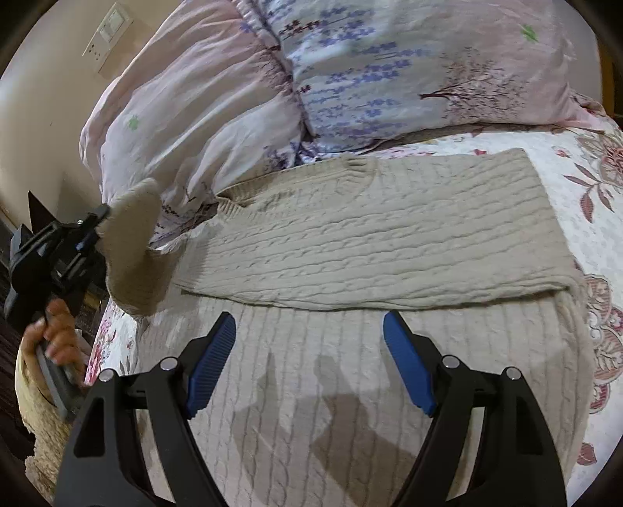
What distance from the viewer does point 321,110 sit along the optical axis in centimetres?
24.9

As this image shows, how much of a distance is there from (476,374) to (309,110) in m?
0.304

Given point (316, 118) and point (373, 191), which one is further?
point (316, 118)

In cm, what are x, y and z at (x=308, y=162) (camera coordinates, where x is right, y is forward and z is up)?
(-0.2, 28.4, 11.5)

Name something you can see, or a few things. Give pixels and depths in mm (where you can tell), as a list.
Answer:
- bed [584,183]
- beige knit sweater [373,234]: 192 mm
- flowered pillows [351,85]: 213 mm

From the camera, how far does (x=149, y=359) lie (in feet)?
0.776

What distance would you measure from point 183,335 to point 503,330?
0.954 feet

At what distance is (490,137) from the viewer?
7.57 inches

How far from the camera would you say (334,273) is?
18.8 cm

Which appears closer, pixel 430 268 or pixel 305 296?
pixel 430 268

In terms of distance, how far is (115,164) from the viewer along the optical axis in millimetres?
280

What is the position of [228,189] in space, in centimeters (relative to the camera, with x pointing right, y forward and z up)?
(-11.1, 30.2, 8.8)

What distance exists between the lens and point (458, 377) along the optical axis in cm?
6.1

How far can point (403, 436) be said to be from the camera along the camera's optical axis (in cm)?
9.8

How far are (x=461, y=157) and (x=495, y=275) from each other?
130 millimetres

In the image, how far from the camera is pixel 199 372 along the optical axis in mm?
71

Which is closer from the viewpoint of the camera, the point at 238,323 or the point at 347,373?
the point at 347,373

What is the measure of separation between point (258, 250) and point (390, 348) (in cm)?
18.0
